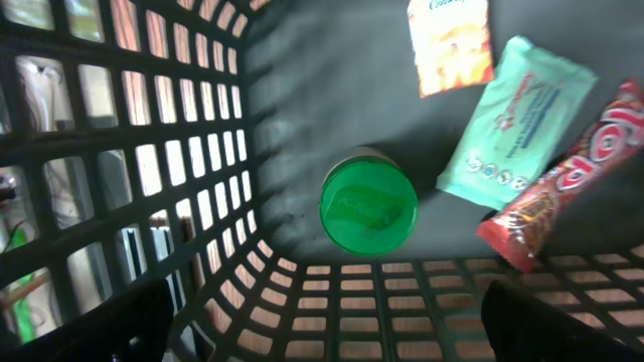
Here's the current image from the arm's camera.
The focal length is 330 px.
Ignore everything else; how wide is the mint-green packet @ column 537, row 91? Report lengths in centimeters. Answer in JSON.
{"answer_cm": 7}
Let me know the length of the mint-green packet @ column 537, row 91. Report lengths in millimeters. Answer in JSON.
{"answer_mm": 128}
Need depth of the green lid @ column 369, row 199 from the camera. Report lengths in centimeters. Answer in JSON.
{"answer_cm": 21}
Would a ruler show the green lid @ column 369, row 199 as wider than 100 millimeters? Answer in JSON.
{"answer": false}
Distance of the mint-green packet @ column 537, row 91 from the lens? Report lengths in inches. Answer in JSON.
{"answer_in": 10}
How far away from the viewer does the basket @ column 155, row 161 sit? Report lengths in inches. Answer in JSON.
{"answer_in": 7}
